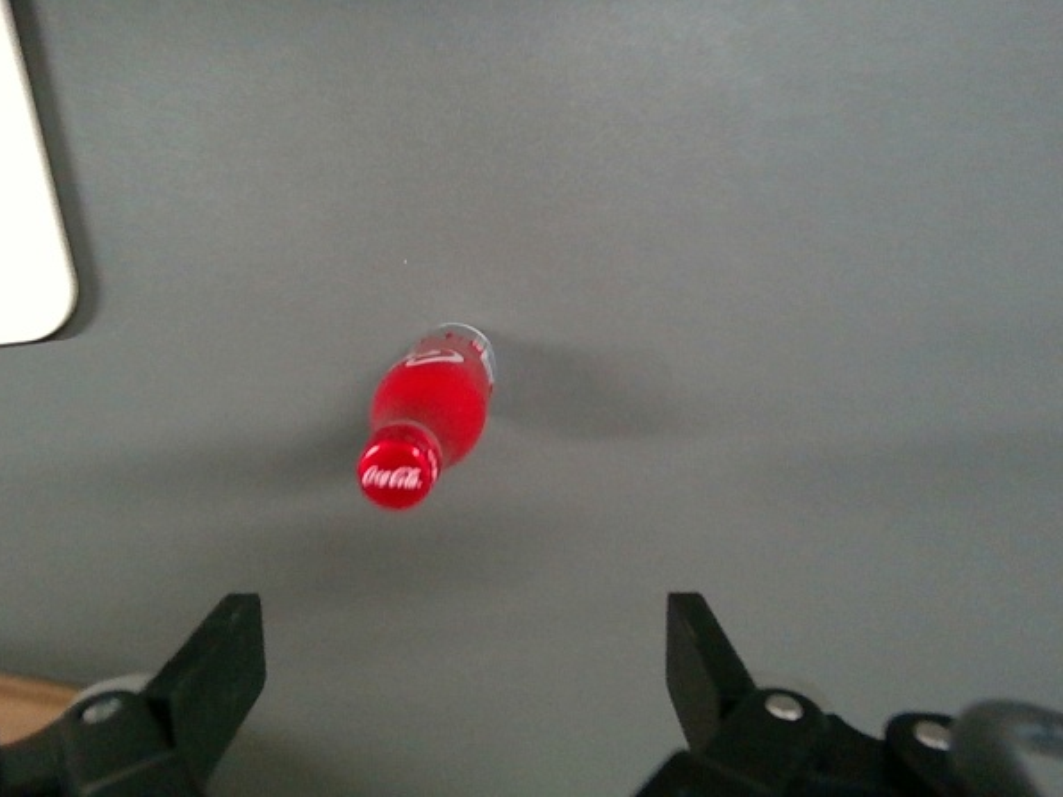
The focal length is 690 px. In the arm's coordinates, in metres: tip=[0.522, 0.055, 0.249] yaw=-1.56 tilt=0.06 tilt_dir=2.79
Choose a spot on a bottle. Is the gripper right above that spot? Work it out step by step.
Bottle: at (430, 400)
Going straight down, the gripper lands at: (494, 380)
Offset right in the picture ~ -0.019 m
Offset up in the picture ~ 0.023 m (measured in the arm's xy plane; from this camera angle, the point appears below the landing spot)
Picture right, in the arm's axes = (cos(yaw), sin(yaw)) = (cos(-1.56), sin(-1.56)) = (0.011, -1.000)
Picture up, in the arm's axes = (-sin(yaw), cos(yaw)) = (1.000, 0.011)
Move = offset right * picture right + offset up * picture up = -0.019 * (0.011, -1.000) + 0.023 * (1.000, 0.011) = (0.023, 0.019) m
Goal = tip + move = (0.522, 0.055) + (0.023, 0.019) = (0.545, 0.074) m
Length of the move = sqrt(0.023**2 + 0.019**2) = 0.030 m
Lined up (within 0.02 m)? 0.030 >= 0.02, so no
